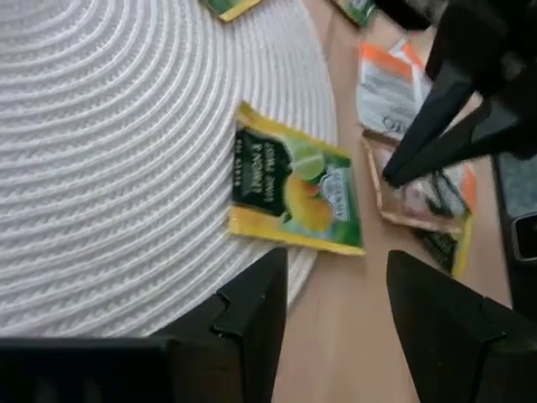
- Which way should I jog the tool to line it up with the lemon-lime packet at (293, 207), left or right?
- Left
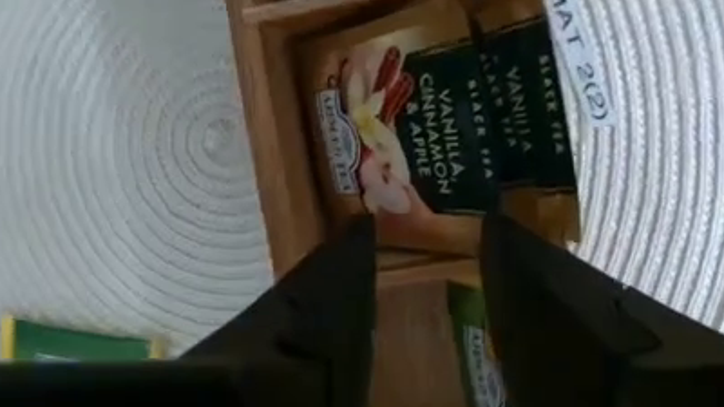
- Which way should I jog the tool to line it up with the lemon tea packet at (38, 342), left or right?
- Left
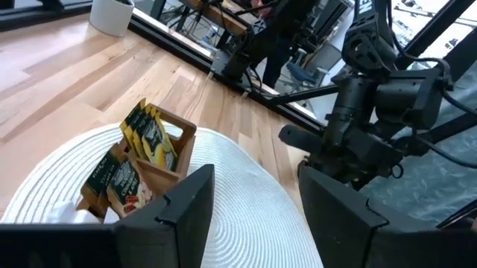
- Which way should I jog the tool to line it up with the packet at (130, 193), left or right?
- Left
